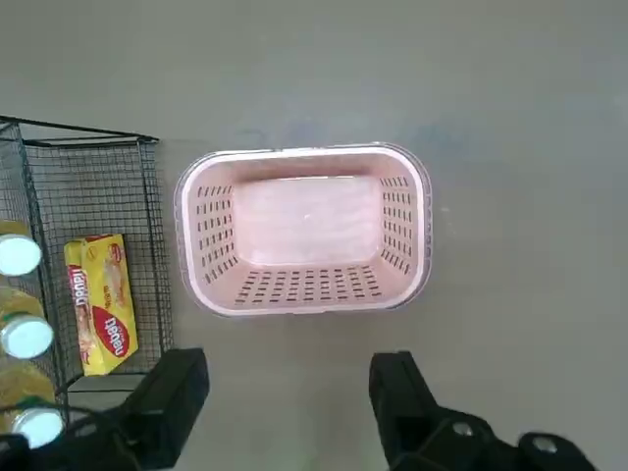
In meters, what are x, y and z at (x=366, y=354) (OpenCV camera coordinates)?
(0.085, 0.197, 0.649)

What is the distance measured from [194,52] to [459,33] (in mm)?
405

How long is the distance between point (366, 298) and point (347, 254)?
5.82 inches

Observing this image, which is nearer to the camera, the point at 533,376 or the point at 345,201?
the point at 345,201

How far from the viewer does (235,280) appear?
1.813 feet

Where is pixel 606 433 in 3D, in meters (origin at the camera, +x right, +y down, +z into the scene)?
(0.514, 0.344, 0.670)

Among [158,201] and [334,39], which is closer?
[334,39]

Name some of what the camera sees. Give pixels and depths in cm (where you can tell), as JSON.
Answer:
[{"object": "pink basket", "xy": [303, 287], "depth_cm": 53.6}, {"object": "yellow packet", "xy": [103, 314], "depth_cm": 56.3}, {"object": "wire shelf", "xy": [88, 186]}]

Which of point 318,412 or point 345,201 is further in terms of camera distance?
point 318,412

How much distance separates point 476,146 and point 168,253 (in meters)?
0.526

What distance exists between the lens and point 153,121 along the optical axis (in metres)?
0.594

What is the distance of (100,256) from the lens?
1.836 feet

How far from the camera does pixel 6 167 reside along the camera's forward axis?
1.980ft

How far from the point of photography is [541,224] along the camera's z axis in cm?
61.5

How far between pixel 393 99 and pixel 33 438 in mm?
620

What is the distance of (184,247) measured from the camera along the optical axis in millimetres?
449

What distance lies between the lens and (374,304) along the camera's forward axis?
460 millimetres

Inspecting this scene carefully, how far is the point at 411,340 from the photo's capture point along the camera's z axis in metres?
0.645
